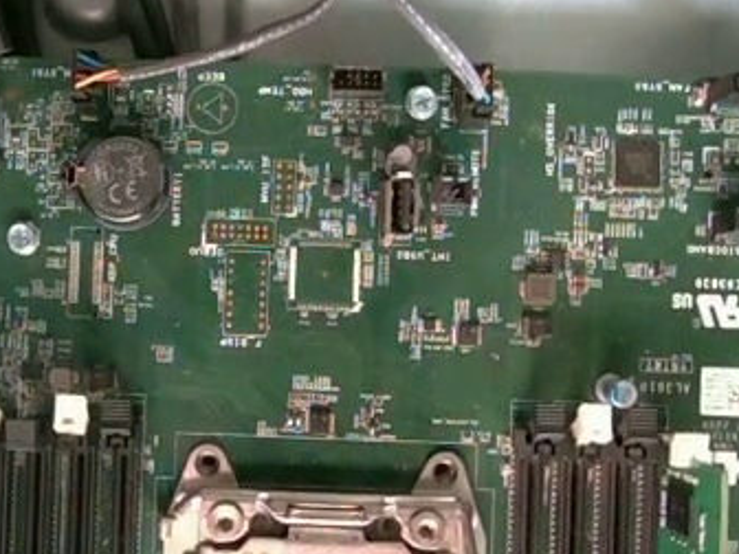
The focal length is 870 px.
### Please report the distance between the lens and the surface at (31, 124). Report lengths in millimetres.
204 mm

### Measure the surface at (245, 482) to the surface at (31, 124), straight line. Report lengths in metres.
0.100 m

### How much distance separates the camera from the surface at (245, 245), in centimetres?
20.7 cm

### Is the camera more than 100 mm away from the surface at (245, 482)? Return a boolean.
True

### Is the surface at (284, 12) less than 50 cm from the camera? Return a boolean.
True

